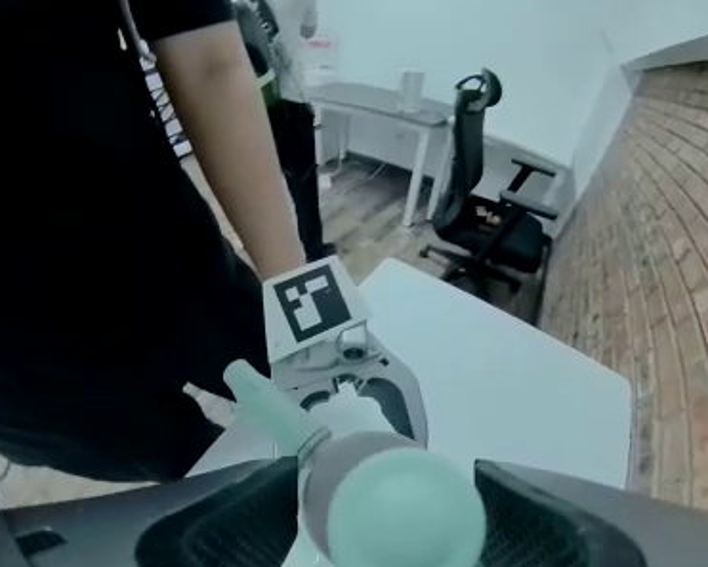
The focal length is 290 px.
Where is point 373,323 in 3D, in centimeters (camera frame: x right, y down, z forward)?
(3.3, 7.1, 50.7)

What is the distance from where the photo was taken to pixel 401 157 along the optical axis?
2.591m

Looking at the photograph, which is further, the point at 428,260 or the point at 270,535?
the point at 428,260

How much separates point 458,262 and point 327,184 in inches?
56.14

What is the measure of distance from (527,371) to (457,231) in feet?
3.273

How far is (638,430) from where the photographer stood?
1.047ft

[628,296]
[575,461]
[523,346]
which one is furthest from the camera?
[628,296]

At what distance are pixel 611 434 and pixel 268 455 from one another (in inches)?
22.10

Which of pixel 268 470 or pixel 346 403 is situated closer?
pixel 268 470

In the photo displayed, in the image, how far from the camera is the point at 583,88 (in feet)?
4.488

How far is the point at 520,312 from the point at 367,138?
2.138 meters

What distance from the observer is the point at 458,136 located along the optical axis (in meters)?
1.077

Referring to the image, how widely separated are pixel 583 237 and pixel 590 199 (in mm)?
368

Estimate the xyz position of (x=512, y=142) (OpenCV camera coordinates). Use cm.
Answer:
(90.6, -86.1, 149.3)

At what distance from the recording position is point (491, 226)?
134.4 cm

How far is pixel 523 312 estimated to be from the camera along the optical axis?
1492mm

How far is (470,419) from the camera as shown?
0.380 metres

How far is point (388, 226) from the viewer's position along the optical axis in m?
2.074

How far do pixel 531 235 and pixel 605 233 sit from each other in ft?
1.226

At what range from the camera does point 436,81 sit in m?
1.921

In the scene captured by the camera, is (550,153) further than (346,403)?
Yes

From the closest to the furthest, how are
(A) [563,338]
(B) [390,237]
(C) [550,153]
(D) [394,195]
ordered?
(A) [563,338] → (C) [550,153] → (B) [390,237] → (D) [394,195]

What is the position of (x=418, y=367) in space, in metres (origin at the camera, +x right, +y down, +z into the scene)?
(0.105, 0.136, 0.444)
